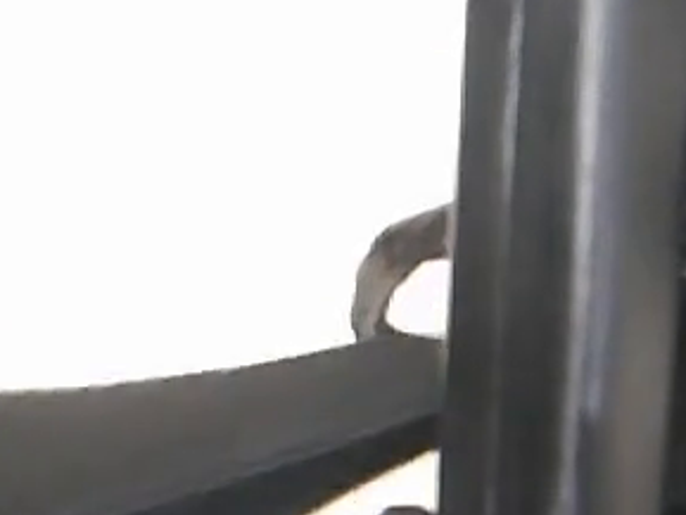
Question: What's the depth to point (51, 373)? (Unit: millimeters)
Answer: 319 mm

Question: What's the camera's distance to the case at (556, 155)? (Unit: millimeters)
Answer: 92 mm

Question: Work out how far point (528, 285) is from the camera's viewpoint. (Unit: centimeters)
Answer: 9.3 cm

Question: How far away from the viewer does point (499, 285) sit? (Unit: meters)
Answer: 0.094 m

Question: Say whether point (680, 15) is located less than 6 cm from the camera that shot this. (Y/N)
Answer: N

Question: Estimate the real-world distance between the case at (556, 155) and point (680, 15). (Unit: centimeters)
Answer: 1.6 cm

